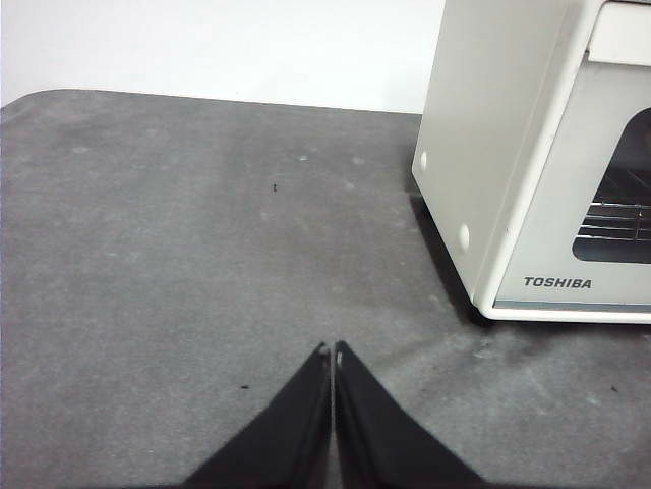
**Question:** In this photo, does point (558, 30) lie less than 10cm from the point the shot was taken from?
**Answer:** No.

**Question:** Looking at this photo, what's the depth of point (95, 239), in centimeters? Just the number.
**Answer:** 35.5

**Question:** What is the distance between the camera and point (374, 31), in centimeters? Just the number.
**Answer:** 62.6

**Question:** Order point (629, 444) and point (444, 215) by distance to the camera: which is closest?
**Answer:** point (629, 444)

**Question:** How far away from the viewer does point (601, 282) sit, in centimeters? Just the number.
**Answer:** 27.2

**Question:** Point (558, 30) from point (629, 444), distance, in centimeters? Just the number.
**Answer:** 21.1

